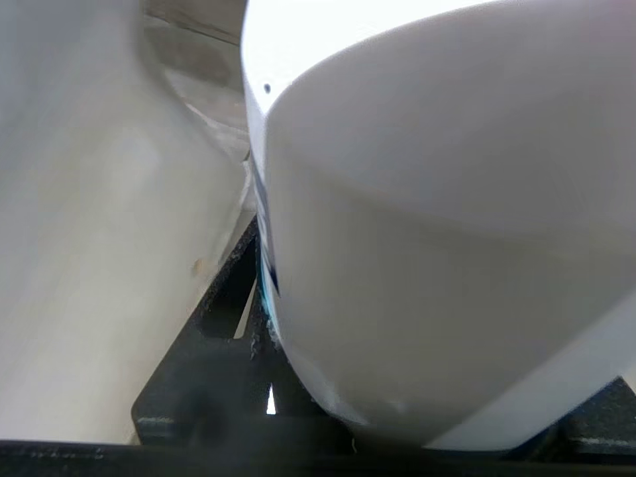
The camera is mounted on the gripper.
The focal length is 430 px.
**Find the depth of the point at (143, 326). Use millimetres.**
321 millimetres.

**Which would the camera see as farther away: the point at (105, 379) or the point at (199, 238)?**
The point at (199, 238).

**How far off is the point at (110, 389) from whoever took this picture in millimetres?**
299 millimetres.

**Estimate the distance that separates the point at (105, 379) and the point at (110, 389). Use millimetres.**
12 millimetres.

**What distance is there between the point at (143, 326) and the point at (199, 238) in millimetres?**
88 millimetres.

